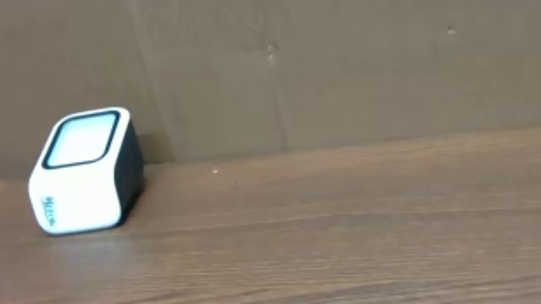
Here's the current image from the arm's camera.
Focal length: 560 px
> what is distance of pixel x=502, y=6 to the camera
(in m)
0.531 m
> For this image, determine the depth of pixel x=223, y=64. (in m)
0.635 m
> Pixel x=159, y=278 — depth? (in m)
0.467 m
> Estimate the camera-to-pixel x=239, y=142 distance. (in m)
0.672 m
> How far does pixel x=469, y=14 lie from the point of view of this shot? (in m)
0.543 m
